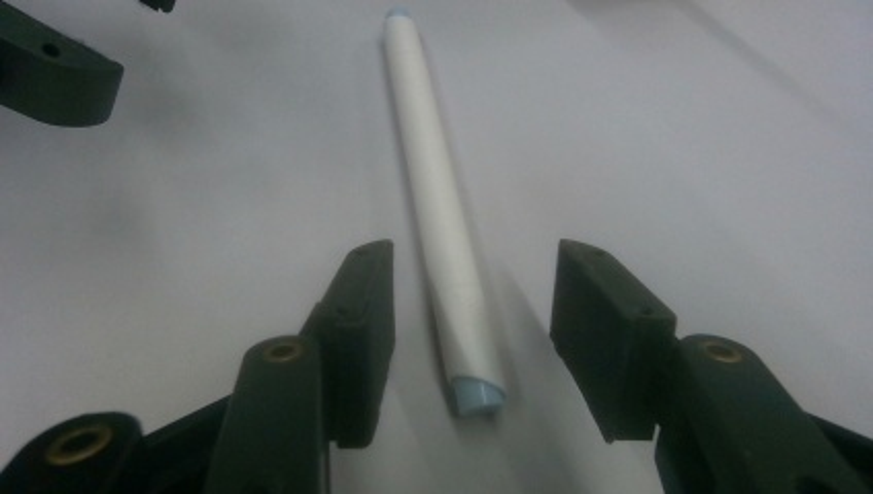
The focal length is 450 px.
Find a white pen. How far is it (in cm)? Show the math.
Location: (439, 219)
Opposite edges: (414, 219), (464, 209)
Size in the image = √((464 - 414)² + (219 - 209)²) = 51 px
True size ≈ 1.5 cm
Depth = focal length · true size / size in the image = 450 · 1.5 / 51 = 13.2 cm
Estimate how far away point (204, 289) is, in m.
0.116
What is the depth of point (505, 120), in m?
0.155
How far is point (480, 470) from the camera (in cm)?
9.9
